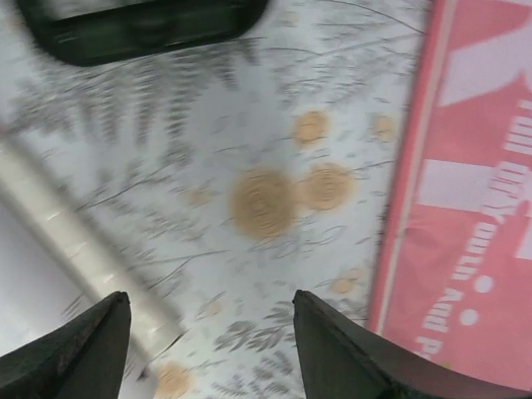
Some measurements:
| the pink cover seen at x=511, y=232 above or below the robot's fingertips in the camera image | above |
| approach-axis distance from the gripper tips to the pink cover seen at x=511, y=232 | 10 cm |
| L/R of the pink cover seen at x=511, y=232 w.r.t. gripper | right |
